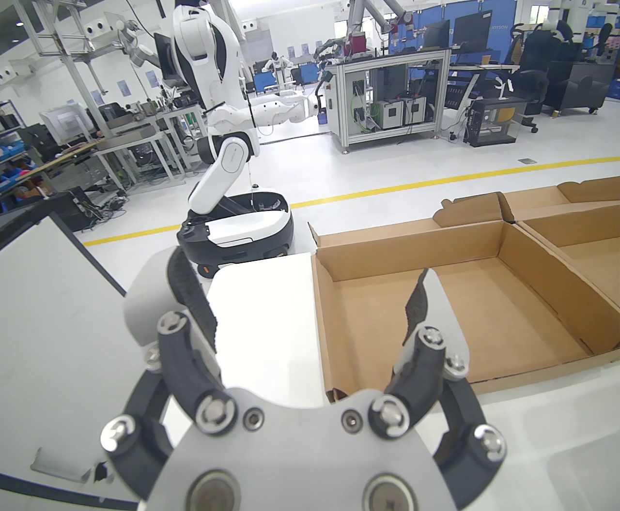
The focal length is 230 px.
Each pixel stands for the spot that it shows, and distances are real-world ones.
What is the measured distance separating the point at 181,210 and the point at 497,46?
16.290 feet

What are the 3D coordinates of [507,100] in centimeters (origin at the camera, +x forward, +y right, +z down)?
(224.7, 216.9, -166.4)

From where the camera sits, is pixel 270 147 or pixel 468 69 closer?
pixel 468 69

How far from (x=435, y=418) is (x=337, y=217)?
1742 millimetres

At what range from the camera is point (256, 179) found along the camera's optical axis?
2.815m

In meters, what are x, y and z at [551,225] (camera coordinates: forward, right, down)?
(0.352, 0.411, -0.053)

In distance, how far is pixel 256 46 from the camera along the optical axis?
4.289 metres

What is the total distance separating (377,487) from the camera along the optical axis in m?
0.045

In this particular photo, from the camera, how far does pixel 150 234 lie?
2.321 m

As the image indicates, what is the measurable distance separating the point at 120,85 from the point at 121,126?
1.216m

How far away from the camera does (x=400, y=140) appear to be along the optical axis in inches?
116.90

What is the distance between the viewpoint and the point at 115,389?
45.7 cm

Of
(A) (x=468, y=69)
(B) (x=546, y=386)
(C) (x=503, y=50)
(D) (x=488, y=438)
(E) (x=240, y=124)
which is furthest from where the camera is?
(C) (x=503, y=50)

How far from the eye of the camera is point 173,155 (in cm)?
332.4

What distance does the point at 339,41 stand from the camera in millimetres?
3068

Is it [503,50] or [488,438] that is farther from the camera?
[503,50]

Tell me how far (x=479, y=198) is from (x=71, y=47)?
5752 millimetres

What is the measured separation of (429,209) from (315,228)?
2.914 feet

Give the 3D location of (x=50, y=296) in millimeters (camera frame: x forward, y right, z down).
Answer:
(379, -445, 68)

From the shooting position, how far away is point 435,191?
1.924m

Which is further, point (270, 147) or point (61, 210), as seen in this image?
point (270, 147)

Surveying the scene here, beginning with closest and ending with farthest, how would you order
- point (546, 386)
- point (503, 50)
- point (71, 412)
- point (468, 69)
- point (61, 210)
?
point (546, 386) → point (71, 412) → point (468, 69) → point (61, 210) → point (503, 50)

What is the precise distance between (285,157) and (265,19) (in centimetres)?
315.9
